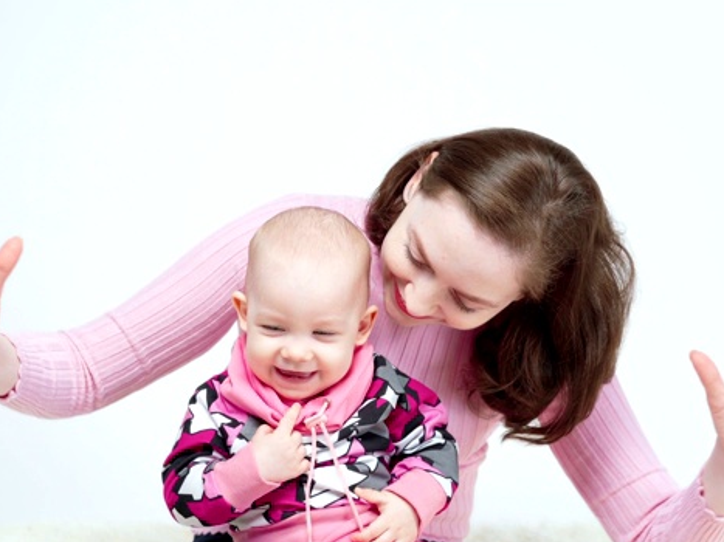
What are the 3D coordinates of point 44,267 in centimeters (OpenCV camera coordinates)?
(-92, -1, 419)

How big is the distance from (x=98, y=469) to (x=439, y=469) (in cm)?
159

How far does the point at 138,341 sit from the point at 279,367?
0.41m

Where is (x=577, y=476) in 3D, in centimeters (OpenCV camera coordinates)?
(41, 39, 280)

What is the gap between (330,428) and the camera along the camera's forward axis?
7.09ft

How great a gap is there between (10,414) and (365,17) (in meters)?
2.03

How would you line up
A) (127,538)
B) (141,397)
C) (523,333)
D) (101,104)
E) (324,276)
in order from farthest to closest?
(101,104) → (141,397) → (127,538) → (523,333) → (324,276)

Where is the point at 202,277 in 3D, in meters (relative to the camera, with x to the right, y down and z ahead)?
(-0.27, 0.01, 2.49)

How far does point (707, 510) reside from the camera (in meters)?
2.40

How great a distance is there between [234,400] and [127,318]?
0.38 metres

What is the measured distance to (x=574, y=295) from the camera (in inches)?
94.9

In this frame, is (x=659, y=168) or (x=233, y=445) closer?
(x=233, y=445)

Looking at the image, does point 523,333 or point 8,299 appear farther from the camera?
point 8,299

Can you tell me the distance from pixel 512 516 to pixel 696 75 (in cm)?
217

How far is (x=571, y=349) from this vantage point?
8.17 ft

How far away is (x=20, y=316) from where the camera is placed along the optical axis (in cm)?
396

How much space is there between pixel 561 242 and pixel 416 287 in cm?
26

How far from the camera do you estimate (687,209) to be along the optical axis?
4.69 meters

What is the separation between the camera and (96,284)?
414 cm

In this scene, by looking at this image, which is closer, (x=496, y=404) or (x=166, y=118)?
(x=496, y=404)

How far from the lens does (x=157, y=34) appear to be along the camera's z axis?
16.1ft

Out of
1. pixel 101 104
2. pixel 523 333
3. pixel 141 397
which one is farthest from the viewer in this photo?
pixel 101 104

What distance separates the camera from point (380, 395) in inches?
86.7
